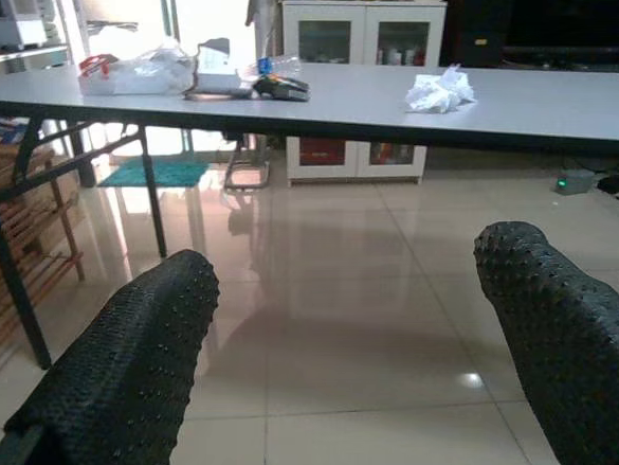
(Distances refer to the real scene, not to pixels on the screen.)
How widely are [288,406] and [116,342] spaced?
0.970m

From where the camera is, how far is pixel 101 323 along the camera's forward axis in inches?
2.71

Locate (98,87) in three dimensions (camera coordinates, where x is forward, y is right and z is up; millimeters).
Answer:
(737, -358, 247)

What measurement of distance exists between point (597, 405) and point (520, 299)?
0.023 m

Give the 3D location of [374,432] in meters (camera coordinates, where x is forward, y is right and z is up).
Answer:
(0.893, 0.134, -0.416)

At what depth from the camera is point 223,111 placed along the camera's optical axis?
2.132ft

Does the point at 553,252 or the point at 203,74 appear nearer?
the point at 553,252

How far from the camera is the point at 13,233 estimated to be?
1.155 meters

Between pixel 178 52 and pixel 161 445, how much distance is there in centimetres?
78.1

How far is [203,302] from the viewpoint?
0.300 feet

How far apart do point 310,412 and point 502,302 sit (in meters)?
0.938

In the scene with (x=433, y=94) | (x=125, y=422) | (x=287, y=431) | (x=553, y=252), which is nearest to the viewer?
(x=125, y=422)

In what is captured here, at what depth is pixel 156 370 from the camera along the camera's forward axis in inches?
2.71

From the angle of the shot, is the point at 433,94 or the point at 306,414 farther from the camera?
the point at 306,414

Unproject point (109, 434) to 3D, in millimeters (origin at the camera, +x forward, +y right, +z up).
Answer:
(58, -27, -27)

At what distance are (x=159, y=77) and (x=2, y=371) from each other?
861mm

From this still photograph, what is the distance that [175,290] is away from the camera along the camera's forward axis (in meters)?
0.080

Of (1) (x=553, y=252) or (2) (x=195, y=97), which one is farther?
(2) (x=195, y=97)

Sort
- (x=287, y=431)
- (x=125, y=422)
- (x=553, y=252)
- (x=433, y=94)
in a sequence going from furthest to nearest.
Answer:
(x=287, y=431)
(x=433, y=94)
(x=553, y=252)
(x=125, y=422)

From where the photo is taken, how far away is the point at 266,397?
0.983 m

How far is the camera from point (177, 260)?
0.093m

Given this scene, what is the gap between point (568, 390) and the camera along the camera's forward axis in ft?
0.218

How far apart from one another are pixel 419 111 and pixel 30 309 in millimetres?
936
